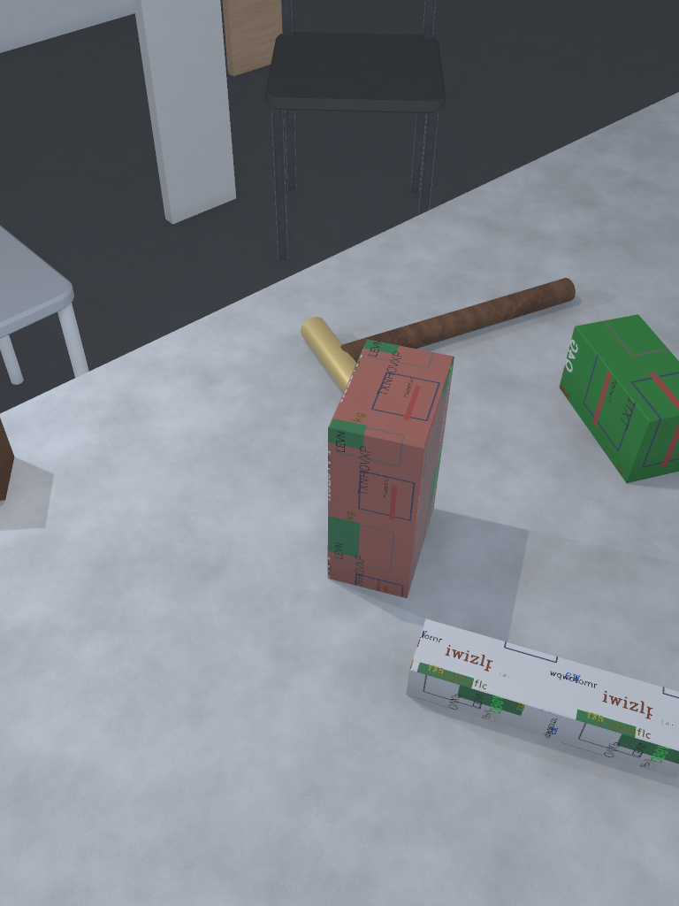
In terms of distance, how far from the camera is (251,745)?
590 mm

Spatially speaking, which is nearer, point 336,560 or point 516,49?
point 336,560

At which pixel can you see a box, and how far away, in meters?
(385, 464), 0.575 meters

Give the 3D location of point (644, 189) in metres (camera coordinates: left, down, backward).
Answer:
(-0.384, -0.331, -1.105)

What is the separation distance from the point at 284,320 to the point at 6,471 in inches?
12.52

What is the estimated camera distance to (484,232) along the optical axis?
3.388 ft

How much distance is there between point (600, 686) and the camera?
584 mm

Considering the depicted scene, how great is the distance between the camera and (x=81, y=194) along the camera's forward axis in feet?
8.783

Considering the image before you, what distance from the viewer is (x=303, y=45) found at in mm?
2330

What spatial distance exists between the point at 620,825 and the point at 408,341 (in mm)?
473

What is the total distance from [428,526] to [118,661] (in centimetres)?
26.5

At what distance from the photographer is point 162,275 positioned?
2386 mm

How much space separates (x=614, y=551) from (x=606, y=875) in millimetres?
254

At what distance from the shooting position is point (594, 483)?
0.758 meters

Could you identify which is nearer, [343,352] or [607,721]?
[607,721]

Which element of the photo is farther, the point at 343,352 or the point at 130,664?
the point at 343,352

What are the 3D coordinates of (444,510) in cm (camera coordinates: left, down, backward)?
(-8.8, 4.8, -73.5)

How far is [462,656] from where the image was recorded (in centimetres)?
59.9
